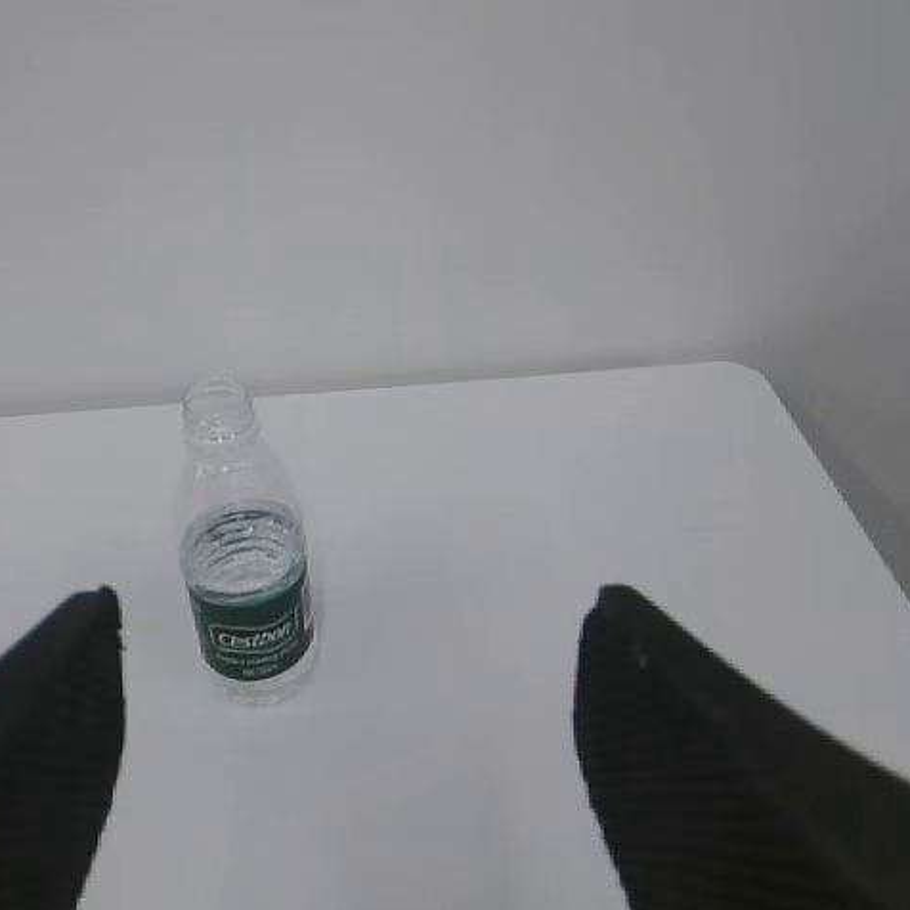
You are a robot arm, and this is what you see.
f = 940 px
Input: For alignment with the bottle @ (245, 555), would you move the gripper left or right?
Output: left
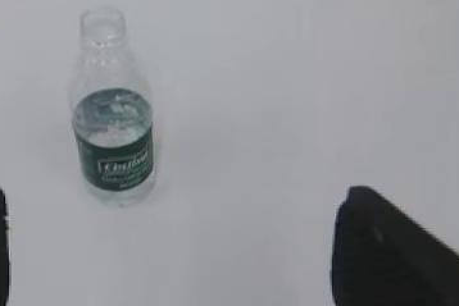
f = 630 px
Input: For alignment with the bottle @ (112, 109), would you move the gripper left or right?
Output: left
